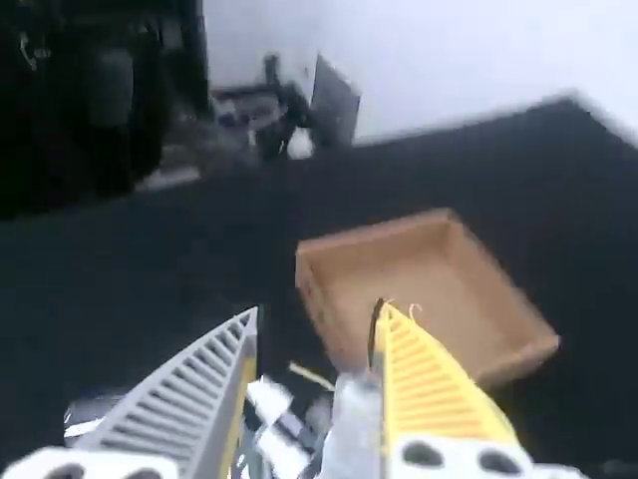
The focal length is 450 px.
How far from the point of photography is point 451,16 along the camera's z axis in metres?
0.920

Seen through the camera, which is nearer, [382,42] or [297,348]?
[297,348]

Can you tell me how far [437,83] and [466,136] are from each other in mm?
448

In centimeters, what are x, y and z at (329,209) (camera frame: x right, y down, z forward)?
(2.5, -2.8, 51.4)

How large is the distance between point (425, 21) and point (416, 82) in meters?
0.137

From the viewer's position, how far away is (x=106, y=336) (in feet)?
1.270

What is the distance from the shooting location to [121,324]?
39.6cm

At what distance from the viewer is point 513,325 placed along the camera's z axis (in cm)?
40.5

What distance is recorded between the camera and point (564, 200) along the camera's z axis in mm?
547

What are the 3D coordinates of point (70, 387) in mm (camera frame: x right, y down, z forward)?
(-185, 121, 356)

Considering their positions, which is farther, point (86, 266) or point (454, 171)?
point (454, 171)

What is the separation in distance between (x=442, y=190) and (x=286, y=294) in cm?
24.3

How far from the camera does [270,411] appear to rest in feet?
1.078

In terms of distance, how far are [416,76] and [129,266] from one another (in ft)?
2.851

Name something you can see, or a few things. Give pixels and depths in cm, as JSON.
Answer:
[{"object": "cardboard box", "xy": [428, 290], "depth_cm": 44.4}]

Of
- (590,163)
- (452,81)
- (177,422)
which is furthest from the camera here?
(452,81)

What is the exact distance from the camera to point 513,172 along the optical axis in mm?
577

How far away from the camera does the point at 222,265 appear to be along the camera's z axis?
1.472 feet
